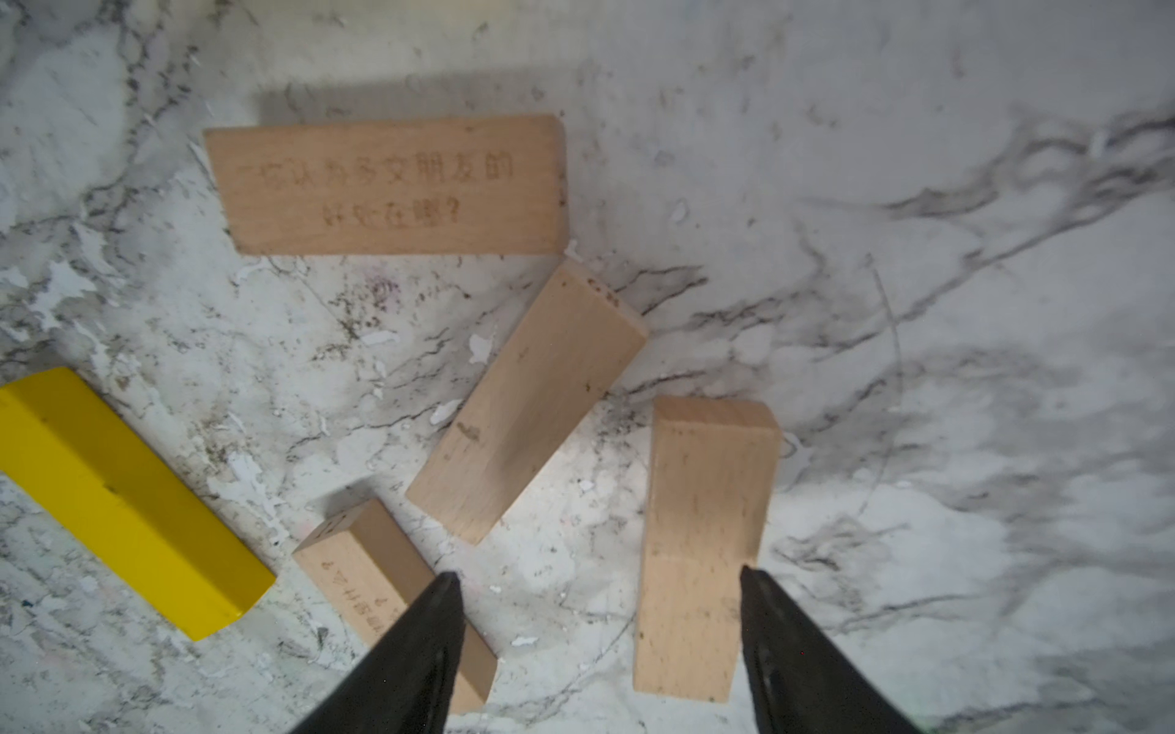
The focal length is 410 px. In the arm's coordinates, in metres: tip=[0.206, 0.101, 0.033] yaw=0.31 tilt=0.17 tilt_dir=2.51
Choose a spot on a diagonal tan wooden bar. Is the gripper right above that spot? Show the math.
Diagonal tan wooden bar: pixel (527, 407)
Spot straight below the gripper: (603, 508)
Gap right in the picture ≈ -0.018 m
Gap up in the picture ≈ 0.037 m
Picture right, in the arm's axes = (cos(yaw), sin(yaw)) = (cos(0.31), sin(0.31)) = (0.952, 0.305)
Picture up, in the arm's axes = (-sin(yaw), cos(yaw)) = (-0.305, 0.952)
Move = gap right × picture right + gap up × picture up = -0.018 × (0.952, 0.305) + 0.037 × (-0.305, 0.952) = (-0.028, 0.030) m
New position = tip + move = (0.206, 0.101) + (-0.028, 0.030) = (0.178, 0.131) m
Length of the move = √((-0.028)² + 0.030²) = 0.041 m
Lined up (within 0.02 m)? 0.041 ≥ 0.02, so no
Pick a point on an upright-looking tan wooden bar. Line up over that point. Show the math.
Upright-looking tan wooden bar: pixel (704, 541)
Spot straight below the gripper: (603, 508)
Gap right in the picture ≈ 0.027 m
Gap up in the picture ≈ 0.004 m
Picture right, in the arm's axes = (cos(yaw), sin(yaw)) = (cos(0.31), sin(0.31)) = (0.952, 0.305)
Picture up, in the arm's axes = (-sin(yaw), cos(yaw)) = (-0.305, 0.952)
Move = gap right × picture right + gap up × picture up = 0.027 × (0.952, 0.305) + 0.004 × (-0.305, 0.952) = (0.024, 0.012) m
New position = tip + move = (0.206, 0.101) + (0.024, 0.012) = (0.230, 0.113) m
Length of the move = √(0.024² + 0.012²) = 0.027 m
Already lined up (within 0.02 m)? 0.027 ≥ 0.02, so no
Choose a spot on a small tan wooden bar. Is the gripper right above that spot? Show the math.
Small tan wooden bar: pixel (387, 592)
Spot straight below the gripper: (603, 508)
Gap right in the picture ≈ -0.065 m
Gap up in the picture ≈ -0.024 m
Picture right, in the arm's axes = (cos(yaw), sin(yaw)) = (cos(0.31), sin(0.31)) = (0.952, 0.305)
Picture up, in the arm's axes = (-sin(yaw), cos(yaw)) = (-0.305, 0.952)
Move = gap right × picture right + gap up × picture up = -0.065 × (0.952, 0.305) + (-0.024) × (-0.305, 0.952) = (-0.055, -0.043) m
New position = tip + move = (0.206, 0.101) + (-0.055, -0.043) = (0.151, 0.058) m
Length of the move = √((-0.055)² + (-0.043)²) = 0.070 m
Lined up (within 0.02 m)? 0.070 ≥ 0.02, so no
